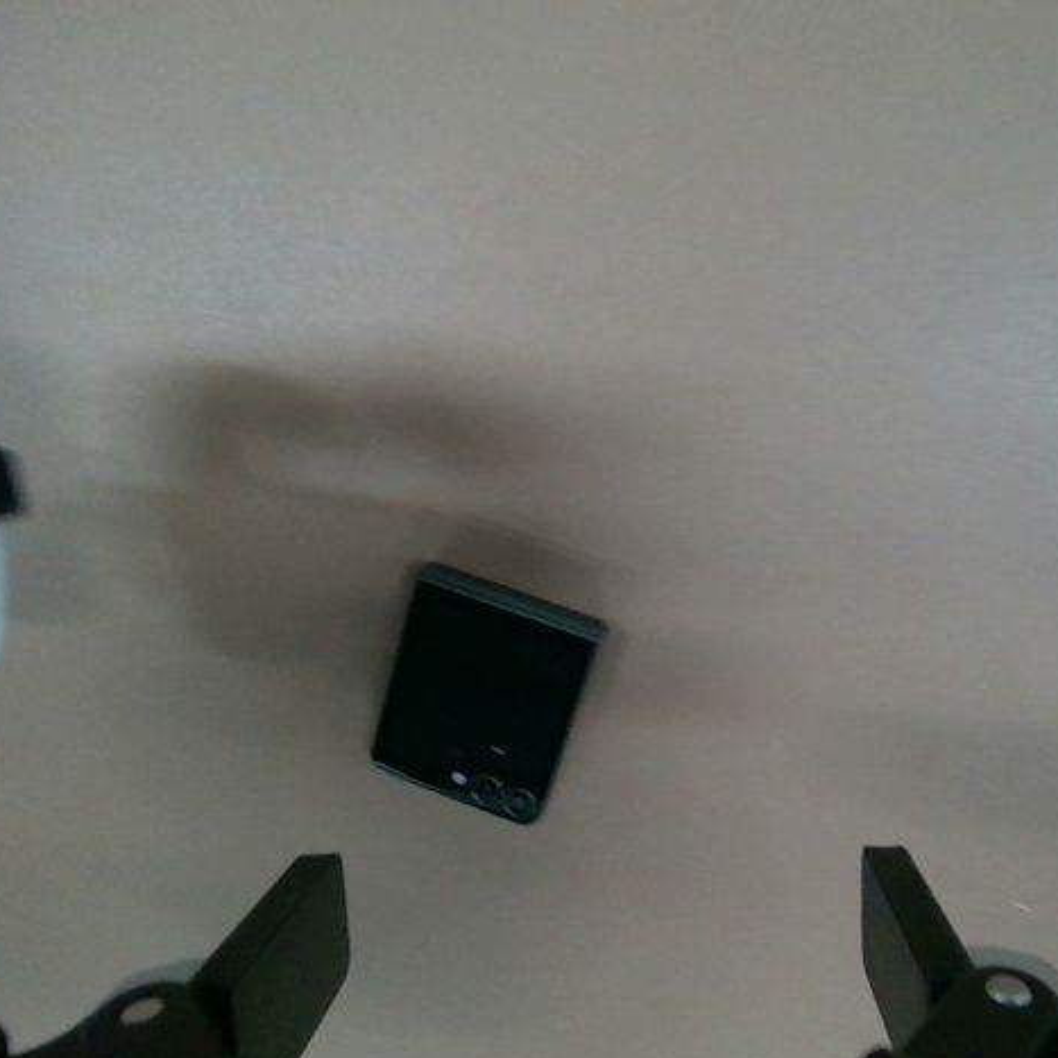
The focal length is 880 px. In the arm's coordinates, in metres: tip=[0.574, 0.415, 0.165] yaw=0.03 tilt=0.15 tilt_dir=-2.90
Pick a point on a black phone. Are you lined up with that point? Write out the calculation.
Black phone: pixel (492, 662)
Where the gripper would land: (692, 645)
Error right in the image ≈ -0.071 m
Error up in the image ≈ -0.004 m
Image right, in the arm's axes = (cos(yaw), sin(yaw)) = (cos(0.03), sin(0.03)) = (1.000, 0.030)
Image up, in the arm's axes = (-sin(yaw), cos(yaw)) = (-0.030, 1.000)
Move = error right · image right + error up · image up = -0.071 · (1.000, 0.030) + (-0.004) · (-0.030, 1.000) = (-0.071, -0.006) m
Goal = tip + move = (0.574, 0.415) + (-0.071, -0.006) = (0.503, 0.409) m
Distance to move = √((-0.071)² + (-0.006)²) = 0.071 m
Lined up (within 0.02 m)? 0.071 ≥ 0.02, so no
